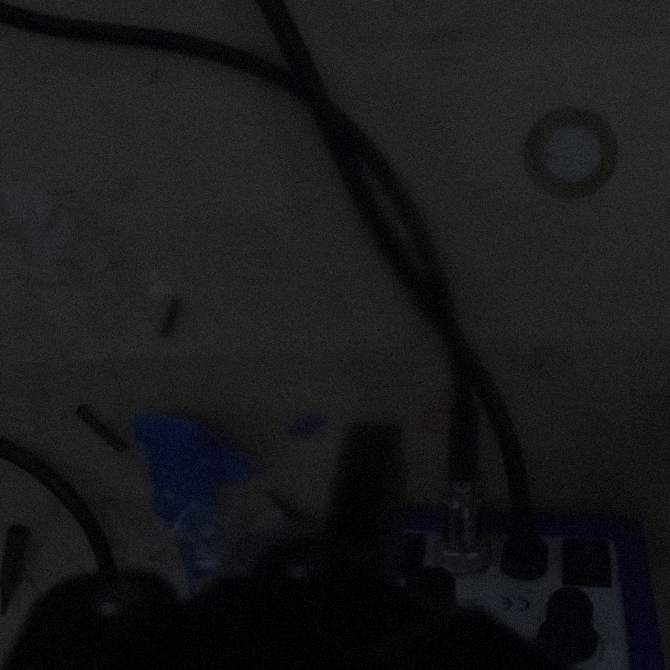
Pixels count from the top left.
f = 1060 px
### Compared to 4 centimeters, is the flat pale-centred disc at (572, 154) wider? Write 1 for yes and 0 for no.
0

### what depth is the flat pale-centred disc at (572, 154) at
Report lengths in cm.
about 30.4 centimeters

